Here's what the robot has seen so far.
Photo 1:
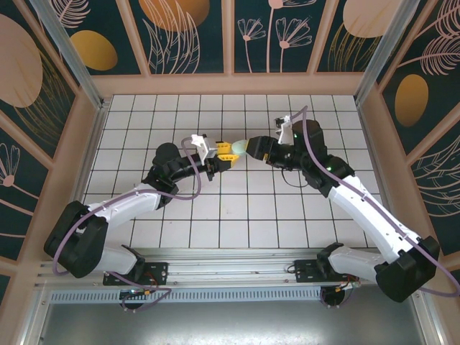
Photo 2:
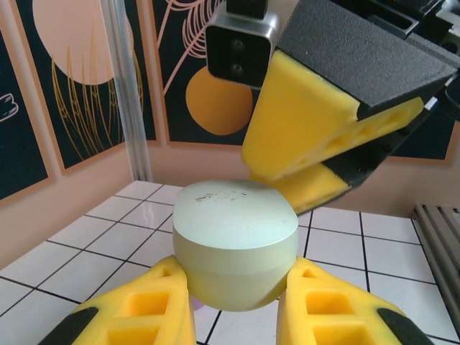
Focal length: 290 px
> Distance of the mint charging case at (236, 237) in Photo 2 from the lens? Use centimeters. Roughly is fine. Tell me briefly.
Its depth is about 8 cm.
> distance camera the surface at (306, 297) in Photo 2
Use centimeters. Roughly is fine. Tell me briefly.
It's roughly 7 cm from the lens.
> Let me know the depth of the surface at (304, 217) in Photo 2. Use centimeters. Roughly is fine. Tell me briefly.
The camera is 62 cm from the surface at (304, 217) in Photo 2.
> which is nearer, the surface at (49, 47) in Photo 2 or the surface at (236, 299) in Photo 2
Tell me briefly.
I'd say the surface at (236, 299) in Photo 2.
